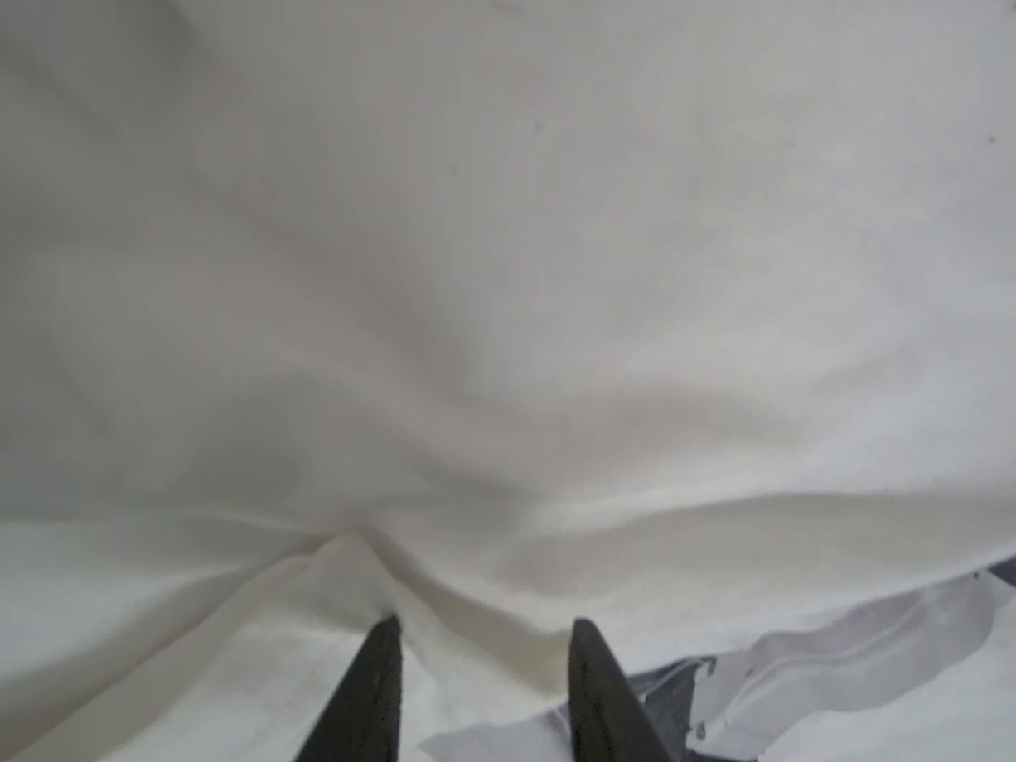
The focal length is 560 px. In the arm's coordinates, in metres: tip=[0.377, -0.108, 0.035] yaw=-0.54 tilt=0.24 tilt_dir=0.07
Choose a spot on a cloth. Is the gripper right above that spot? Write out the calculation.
Cloth: at (490, 238)
Spot straight below the gripper: (459, 570)
Error right in the picture ≈ 0.006 m
Error up in the picture ≈ 0.063 m
Picture right, in the arm's axes = (cos(yaw), sin(yaw)) = (cos(-0.54), sin(-0.54)) = (0.858, -0.514)
Picture up, in the arm's axes = (-sin(yaw), cos(yaw)) = (0.514, 0.858)
Move = error right × picture right + error up × picture up = 0.006 × (0.858, -0.514) + 0.063 × (0.514, 0.858) = (0.038, 0.051) m
New position = tip + move = (0.377, -0.108) + (0.038, 0.051) = (0.415, -0.057) m
Length of the move = √(0.038² + 0.051²) = 0.064 m
Lined up (within 0.02 m)? 0.064 ≥ 0.02, so no
